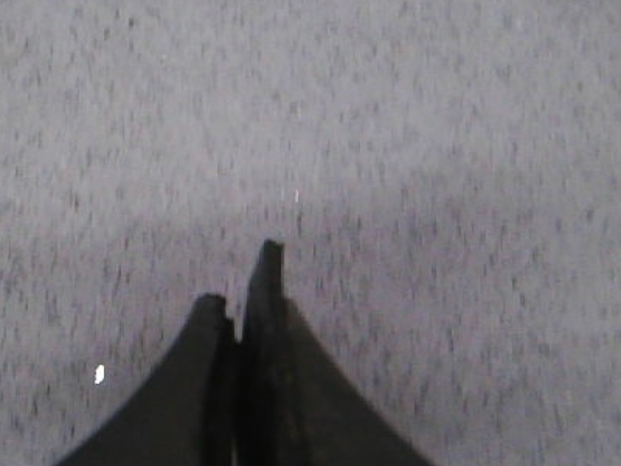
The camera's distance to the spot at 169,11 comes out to 34.7 cm.
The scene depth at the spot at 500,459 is 30.1 cm.
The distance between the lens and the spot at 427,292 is 31.6 cm.
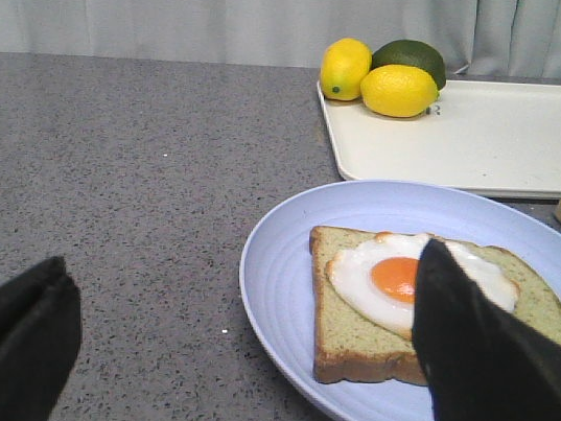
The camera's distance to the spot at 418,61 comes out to 57.7 cm.
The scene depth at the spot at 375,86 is 55.4 cm.
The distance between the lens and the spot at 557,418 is 6.9 cm.
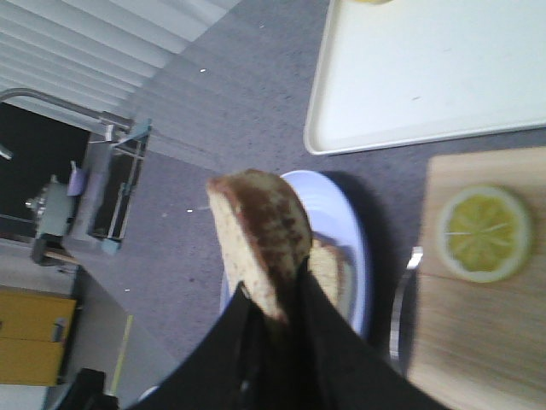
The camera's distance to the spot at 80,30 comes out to 100.8 cm.
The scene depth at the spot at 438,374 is 25.4 cm.
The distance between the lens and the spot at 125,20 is 93.6 cm.
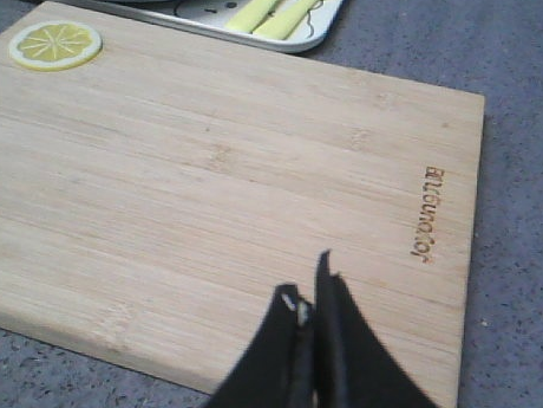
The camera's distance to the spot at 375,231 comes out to 29.3 cm.
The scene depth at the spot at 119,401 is 24.9 cm.
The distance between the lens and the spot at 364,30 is 46.8 cm.
